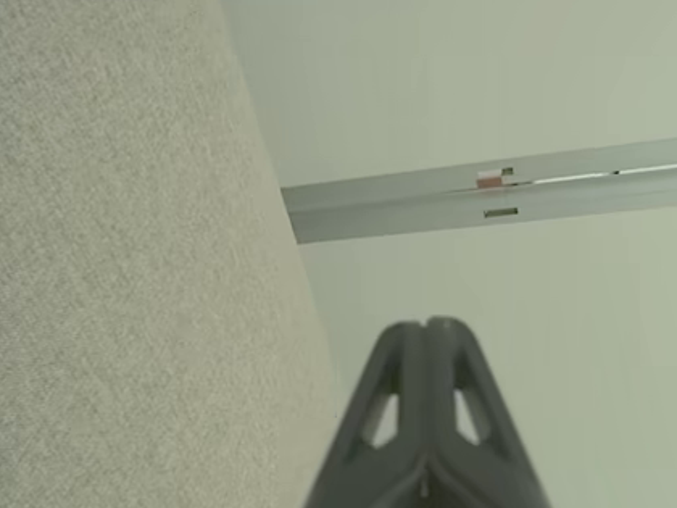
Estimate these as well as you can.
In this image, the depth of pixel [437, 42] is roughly 726 millimetres.
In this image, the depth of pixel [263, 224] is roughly 438 millimetres.
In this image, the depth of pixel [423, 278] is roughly 841 millimetres.
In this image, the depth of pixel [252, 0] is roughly 733 millimetres.
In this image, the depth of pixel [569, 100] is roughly 722 millimetres.
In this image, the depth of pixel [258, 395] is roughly 398 millimetres.
